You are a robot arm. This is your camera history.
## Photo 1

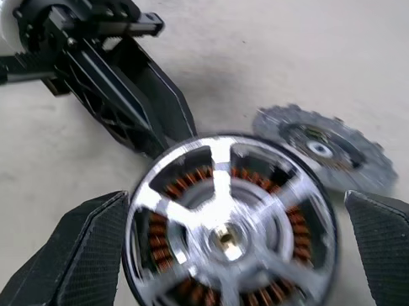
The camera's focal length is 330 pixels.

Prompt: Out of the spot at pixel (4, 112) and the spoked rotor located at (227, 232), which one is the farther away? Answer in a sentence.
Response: The spot at pixel (4, 112) is further.

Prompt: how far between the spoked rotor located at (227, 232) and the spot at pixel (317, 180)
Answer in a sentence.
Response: That's roughly 0.041 meters.

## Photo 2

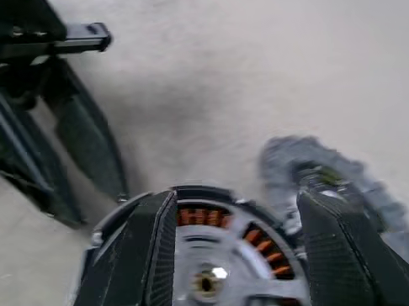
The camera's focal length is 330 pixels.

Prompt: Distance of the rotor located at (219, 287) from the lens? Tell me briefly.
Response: Around 0.126 meters.

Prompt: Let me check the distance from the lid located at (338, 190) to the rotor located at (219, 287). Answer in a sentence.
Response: It comes to 0.101 meters.

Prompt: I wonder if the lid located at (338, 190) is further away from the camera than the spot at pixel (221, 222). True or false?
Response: true

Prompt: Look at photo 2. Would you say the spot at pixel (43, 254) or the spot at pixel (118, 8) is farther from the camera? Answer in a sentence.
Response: The spot at pixel (118, 8) is deeper.

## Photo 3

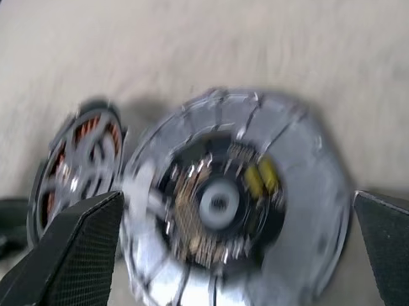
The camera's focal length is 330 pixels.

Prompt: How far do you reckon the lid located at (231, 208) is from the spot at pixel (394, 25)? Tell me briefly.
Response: Around 0.089 meters.

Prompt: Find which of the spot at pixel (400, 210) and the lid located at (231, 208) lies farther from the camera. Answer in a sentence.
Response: The lid located at (231, 208) is further away.

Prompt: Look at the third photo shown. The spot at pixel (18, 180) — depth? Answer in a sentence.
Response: It's 0.279 meters away.

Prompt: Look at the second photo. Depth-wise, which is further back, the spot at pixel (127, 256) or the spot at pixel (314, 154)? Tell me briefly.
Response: Probably the spot at pixel (314, 154).

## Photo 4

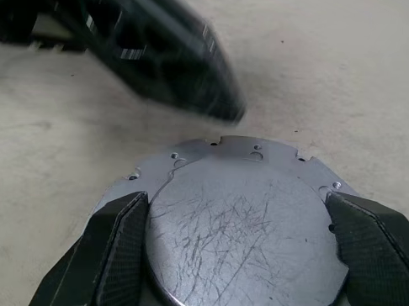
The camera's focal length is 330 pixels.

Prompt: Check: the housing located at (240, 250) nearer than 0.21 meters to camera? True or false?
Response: true

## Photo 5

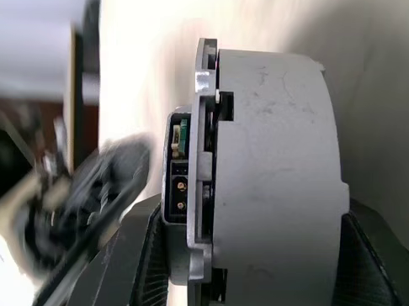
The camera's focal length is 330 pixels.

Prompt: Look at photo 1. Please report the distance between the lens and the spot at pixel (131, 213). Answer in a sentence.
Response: The spot at pixel (131, 213) sits about 0.125 meters away.

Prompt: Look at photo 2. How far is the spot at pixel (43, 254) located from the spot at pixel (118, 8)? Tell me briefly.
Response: Around 0.222 meters.

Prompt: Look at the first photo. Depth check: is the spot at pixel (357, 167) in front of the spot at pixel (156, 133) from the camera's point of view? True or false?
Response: false

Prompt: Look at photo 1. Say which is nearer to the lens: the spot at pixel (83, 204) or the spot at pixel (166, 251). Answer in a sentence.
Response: The spot at pixel (83, 204) is in front.

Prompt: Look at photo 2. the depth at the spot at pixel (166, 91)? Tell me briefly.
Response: About 0.231 meters from the camera.

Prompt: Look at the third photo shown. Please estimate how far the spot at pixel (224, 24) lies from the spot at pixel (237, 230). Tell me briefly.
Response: Approximately 0.116 meters.

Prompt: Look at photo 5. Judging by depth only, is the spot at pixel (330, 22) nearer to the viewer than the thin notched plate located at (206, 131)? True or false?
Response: false

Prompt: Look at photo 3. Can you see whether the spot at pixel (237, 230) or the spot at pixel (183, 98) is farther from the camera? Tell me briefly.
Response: The spot at pixel (183, 98), by depth.

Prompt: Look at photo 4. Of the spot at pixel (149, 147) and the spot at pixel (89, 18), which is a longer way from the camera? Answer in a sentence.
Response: The spot at pixel (149, 147) is further.

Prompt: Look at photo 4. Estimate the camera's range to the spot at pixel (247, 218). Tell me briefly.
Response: 0.098 meters from the camera.

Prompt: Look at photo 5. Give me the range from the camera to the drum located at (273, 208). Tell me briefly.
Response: Looks like 0.066 meters.

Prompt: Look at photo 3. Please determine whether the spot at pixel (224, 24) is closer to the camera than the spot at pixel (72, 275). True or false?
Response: false

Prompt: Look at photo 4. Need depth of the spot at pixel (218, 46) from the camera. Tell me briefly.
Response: Depth: 0.103 meters.

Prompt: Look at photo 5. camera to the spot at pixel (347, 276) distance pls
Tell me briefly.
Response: Around 0.075 meters.

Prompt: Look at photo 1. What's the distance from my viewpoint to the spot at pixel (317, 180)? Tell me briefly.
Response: 0.130 meters from the camera.

